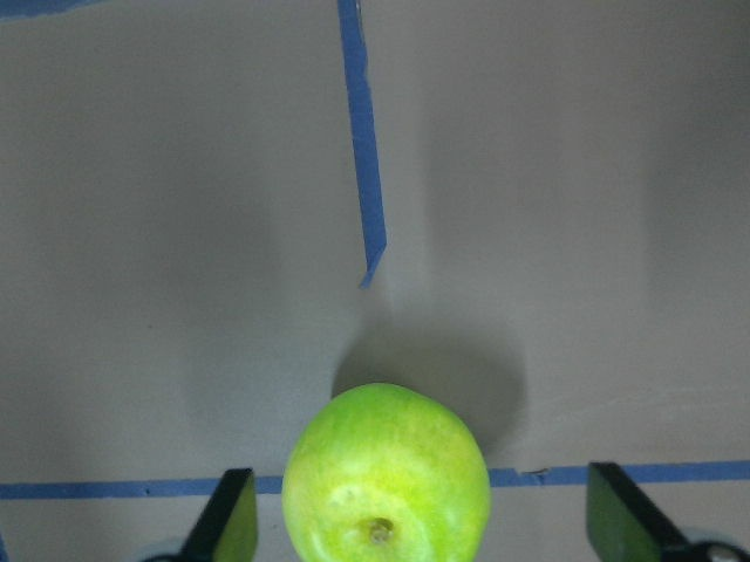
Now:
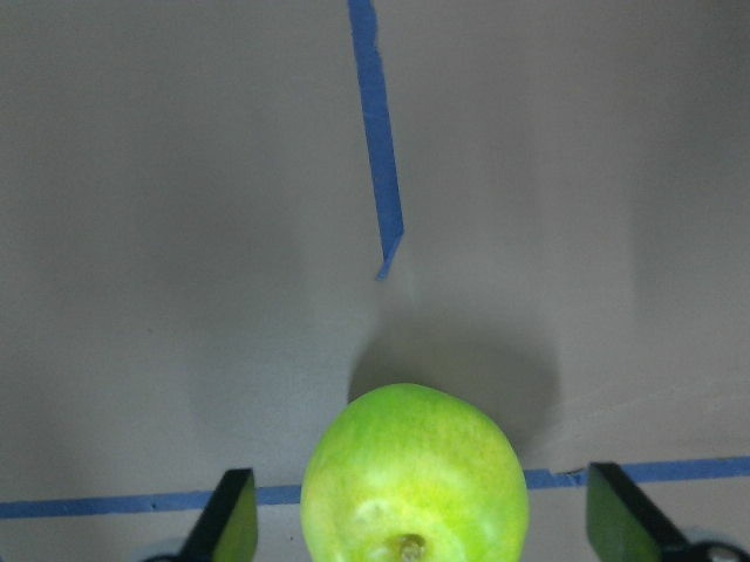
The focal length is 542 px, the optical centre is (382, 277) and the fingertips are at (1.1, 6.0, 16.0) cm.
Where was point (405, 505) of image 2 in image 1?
[375, 490]
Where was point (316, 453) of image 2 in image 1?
[298, 443]
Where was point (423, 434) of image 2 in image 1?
[394, 428]
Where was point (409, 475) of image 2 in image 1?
[379, 464]
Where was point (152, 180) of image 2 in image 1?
[155, 183]
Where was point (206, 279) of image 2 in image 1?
[203, 280]
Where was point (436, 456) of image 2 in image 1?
[405, 447]
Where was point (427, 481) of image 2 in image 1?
[395, 470]
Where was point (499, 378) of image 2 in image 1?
[470, 382]
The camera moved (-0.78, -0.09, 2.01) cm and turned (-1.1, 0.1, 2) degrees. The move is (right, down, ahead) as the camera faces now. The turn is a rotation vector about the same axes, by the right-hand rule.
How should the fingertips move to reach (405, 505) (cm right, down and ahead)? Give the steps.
In image 1: (375, 490)
Lens distortion: small
With the camera's turn undone = (375, 490) rotated by (1.1, -0.1, -2) degrees = (381, 478)
Shift in y = 478 − 505 = -27 px
Pixels from centre = 478 − 277 = 201 px
Depth = (focal length × move down − pixels from centre × move ahead) / shift = (542 × (-0.09) − 201 × 2.01) / (-27) = (-48.78 − 404.01) / (-27) = -452.79 / (-27) = 16.8 cm
Right of the camera = (x − centre x) × depth / focal length = (405 − 382) × 16.8 / 542 = 0.7 cm
Down from the camera = (y − centre y) × depth / focal length = (505 − 277) × 16.8 / 542 = 7.1 cm
Offset = (right, down, depth) − fingertips = (0.7, 7.1, 16.8) − (1.1, 6.0, 16.0) = (-0.4, 1.1, 0.8) cm
Is that point where the fingertips would close? maybe
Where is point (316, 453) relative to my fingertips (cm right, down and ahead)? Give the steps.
In image 1: (298, 443)
Lens distortion: small
With the camera's turn undone = (298, 443) rotated by (1.1, -0.1, -2) degrees = (303, 435)
Shift in y = 435 − 453 = -18 px
Pixels from centre = 435 − 277 = 158 px
Depth = (focal length × move down − pixels from centre × move ahead) / shift = (542 × (-0.09) − 158 × 2.01) / (-18) = (-48.78 − 317.58) / (-18) = -366.36 / (-18) = 20.4 cm
Right of the camera = (x − centre x) × depth / focal length = (316 − 382) × 20.4 / 542 = -2.5 cm
Down from the camera = (y − centre y) × depth / focal length = (453 − 277) × 20.4 / 542 = 6.6 cm
Offset = (right, down, depth) − fingertips = (-2.5, 6.6, 20.4) − (1.1, 6.0, 16.0) = (-3.6, 0.6, 4.4) cm
Is that point where the fingertips would close? no
